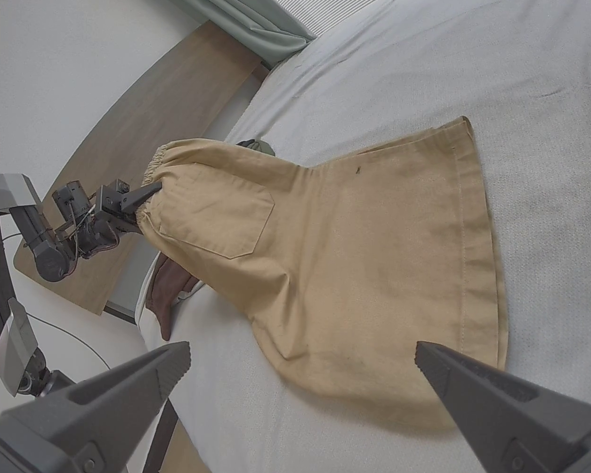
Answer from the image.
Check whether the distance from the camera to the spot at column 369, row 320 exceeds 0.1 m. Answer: yes
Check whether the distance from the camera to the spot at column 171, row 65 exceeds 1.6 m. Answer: no
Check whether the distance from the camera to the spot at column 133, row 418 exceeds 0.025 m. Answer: yes
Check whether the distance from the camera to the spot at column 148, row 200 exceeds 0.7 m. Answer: no
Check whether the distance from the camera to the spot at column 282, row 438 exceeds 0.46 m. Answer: no
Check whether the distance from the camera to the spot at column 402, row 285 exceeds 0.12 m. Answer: yes
